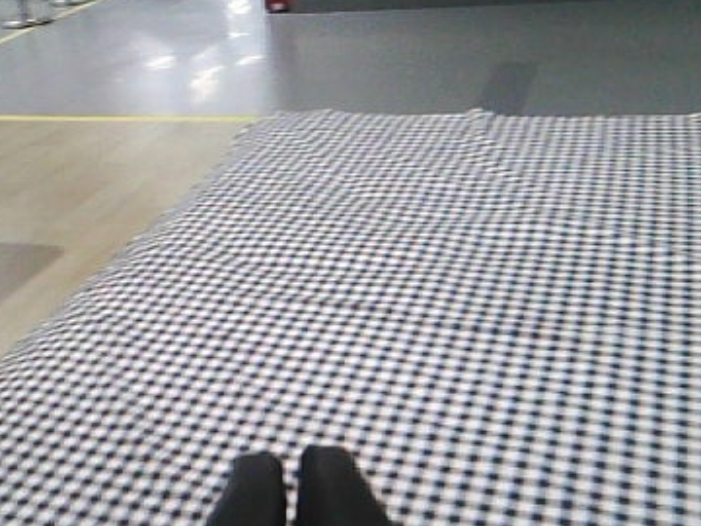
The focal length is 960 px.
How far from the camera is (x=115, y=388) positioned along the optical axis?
100.5cm

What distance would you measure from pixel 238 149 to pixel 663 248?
2.532ft

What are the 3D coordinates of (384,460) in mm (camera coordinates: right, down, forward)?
(30, 174, 854)

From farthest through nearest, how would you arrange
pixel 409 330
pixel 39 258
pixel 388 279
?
1. pixel 39 258
2. pixel 388 279
3. pixel 409 330

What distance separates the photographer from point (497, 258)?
119.5cm

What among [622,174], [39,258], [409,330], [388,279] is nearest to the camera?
[409,330]

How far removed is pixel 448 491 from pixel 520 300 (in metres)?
0.335

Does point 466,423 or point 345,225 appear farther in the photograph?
point 345,225

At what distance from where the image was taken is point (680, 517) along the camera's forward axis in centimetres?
76.3

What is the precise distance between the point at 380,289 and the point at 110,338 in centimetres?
32.2

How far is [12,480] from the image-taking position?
87.9cm

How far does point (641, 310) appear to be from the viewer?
3.453 feet

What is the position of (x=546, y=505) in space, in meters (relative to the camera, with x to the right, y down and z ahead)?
(0.155, 0.194, 0.786)

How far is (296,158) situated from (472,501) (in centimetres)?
90.4

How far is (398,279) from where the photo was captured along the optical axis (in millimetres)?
1169

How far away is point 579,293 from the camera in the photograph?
109.9cm

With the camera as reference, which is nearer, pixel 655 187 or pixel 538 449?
pixel 538 449

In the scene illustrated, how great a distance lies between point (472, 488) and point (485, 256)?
0.444 metres

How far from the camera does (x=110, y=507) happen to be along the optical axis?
2.717 feet

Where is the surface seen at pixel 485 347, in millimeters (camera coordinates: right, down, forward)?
(139, 88, 1009)

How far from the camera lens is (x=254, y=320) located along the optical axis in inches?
43.78

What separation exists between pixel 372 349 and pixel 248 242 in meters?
0.355

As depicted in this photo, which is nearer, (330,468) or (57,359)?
(330,468)
